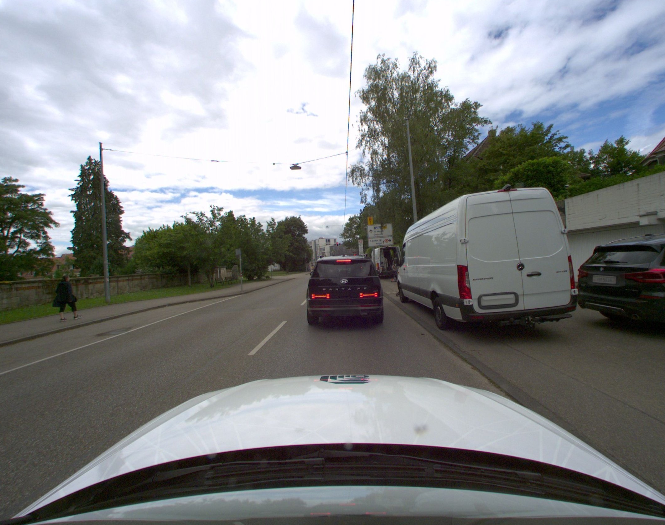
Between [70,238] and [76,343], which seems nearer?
[76,343]

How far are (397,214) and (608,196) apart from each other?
11.7 metres

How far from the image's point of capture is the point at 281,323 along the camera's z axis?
7707 mm

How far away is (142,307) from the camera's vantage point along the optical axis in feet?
45.3

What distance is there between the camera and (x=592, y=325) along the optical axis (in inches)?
218

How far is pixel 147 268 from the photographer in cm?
2862

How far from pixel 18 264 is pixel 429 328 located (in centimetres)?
5265

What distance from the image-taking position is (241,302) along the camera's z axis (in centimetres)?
1380

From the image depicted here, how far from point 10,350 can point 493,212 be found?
10921 millimetres

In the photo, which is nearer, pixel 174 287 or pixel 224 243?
pixel 224 243

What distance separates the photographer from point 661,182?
27.4ft

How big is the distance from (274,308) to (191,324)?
2.72m

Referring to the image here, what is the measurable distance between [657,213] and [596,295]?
6.24 m

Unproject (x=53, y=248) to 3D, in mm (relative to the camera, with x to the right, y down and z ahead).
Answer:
(-41912, -2046, 46333)

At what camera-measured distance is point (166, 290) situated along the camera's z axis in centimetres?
2412

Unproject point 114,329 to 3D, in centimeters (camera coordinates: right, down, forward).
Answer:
(-660, 200, 932)

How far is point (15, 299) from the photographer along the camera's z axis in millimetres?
14351

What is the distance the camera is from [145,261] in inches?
1160

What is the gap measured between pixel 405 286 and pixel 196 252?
1948 centimetres

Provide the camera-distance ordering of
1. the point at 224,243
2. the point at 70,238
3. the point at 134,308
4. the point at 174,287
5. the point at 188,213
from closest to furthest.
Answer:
1. the point at 134,308
2. the point at 188,213
3. the point at 224,243
4. the point at 174,287
5. the point at 70,238

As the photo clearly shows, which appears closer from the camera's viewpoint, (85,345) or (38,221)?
(85,345)

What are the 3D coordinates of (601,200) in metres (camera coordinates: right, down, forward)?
(9.54, -2.15, 10.37)

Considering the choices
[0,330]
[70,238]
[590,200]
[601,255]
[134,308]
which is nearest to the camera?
[601,255]
